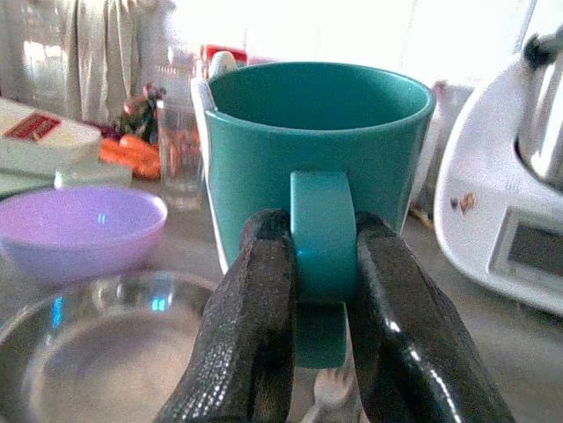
- Estimate the true distance between the surface at x=462, y=209 and the surface at x=429, y=115. Roughly is fine. Tell me briefly.
- roughly 37 centimeters
- What's the distance from my viewpoint to the surface at x=324, y=349? Roughly is fine. Answer in a sentence.
- I'd say 9 centimeters.
- Check whether the distance from the camera to the surface at x=348, y=248 is below 10 centimeters.
- yes
- What's nearer the camera in this picture, the surface at x=463, y=220 or the surface at x=171, y=303? Answer in a sentence.
- The surface at x=171, y=303 is closest.
- What's the z-distance of the surface at x=535, y=189 from the camera? Roughly is fine. Tell me briefly.
- Looks like 42 centimeters.
- Depth of the surface at x=429, y=115 from the viewer? Roughly is fine. Tell me briefly.
- 11 centimeters or so.
- Say the depth of the surface at x=462, y=209. Roughly is fine. Answer in a sentence.
- The depth is 43 centimeters.
